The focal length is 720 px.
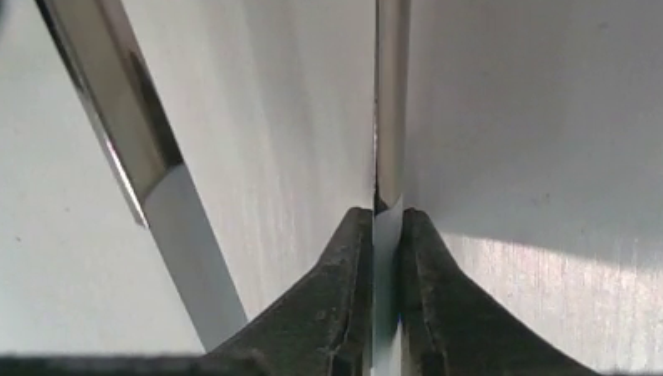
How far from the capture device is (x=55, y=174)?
8.26 inches

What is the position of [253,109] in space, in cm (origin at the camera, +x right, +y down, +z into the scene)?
(-1.7, -1.8, 16.2)

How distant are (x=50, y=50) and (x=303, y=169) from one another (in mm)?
76

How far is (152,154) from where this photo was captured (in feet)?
0.42

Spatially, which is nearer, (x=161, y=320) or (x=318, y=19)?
(x=318, y=19)

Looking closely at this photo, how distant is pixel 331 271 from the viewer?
0.350 ft

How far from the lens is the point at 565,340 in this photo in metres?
0.15

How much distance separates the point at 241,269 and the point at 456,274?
0.09 metres

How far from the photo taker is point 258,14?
15.0 centimetres

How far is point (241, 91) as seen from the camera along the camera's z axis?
6.35 inches

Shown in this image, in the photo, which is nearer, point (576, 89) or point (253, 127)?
point (576, 89)

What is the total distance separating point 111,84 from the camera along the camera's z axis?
0.12 meters

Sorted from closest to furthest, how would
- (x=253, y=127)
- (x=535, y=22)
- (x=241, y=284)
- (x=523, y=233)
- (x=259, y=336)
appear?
(x=259, y=336) → (x=535, y=22) → (x=523, y=233) → (x=253, y=127) → (x=241, y=284)

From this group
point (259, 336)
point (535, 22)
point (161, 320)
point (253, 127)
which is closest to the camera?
point (259, 336)

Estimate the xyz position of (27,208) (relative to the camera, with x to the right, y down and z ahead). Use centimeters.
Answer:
(-9.0, 0.6, 22.4)

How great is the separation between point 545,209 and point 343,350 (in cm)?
6.9

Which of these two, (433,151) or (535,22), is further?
(433,151)

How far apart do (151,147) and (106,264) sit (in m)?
0.10

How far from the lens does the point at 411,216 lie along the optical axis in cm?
13.6

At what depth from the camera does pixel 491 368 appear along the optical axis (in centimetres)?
7.3

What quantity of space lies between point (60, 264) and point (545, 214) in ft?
0.51

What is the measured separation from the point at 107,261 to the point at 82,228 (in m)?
0.01

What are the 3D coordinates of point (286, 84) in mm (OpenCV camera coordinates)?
(-9, -22, 154)
